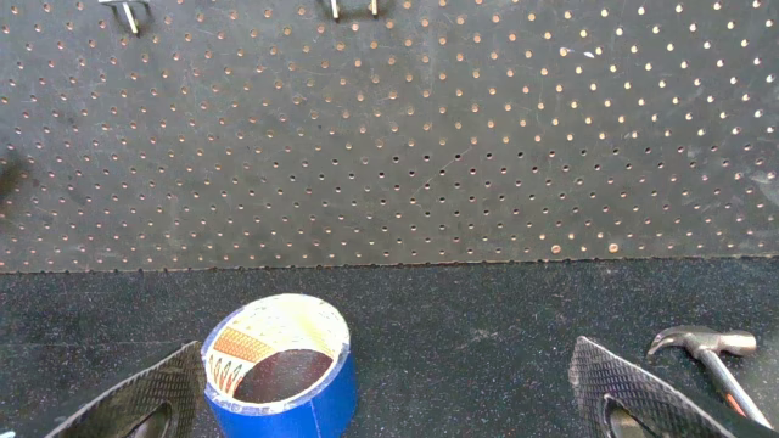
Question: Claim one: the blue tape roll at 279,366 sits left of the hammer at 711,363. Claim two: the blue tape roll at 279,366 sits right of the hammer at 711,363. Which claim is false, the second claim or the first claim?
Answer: the second claim

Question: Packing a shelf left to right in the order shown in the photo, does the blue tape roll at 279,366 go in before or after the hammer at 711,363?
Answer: before

